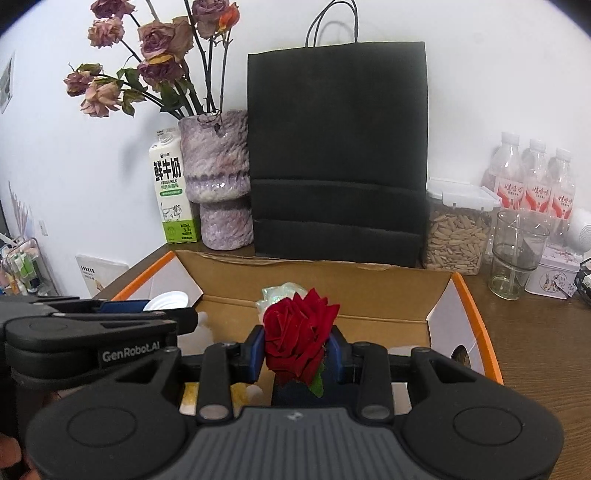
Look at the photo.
- Tell me the distance from the camera to the rose at (300, 336).
1) 12.3 cm
2) 23.7 cm
- 1
- Distance from camera to the surface at (160, 370): does it exceed 3 cm?
1) Yes
2) No
- 1
- Say the depth of the surface at (508, 193).
1) 56.6 cm
2) 32.3 cm
3) 99.3 cm
4) 18.4 cm
- 2
- For this image, determine the depth of the surface at (110, 102).
1) 30.7 cm
2) 45.7 cm
3) 20.6 cm
- 1
- How far back from the lens is the surface at (393, 165)?
1) 91.4 cm
2) 54.5 cm
3) 32.5 cm
- 3
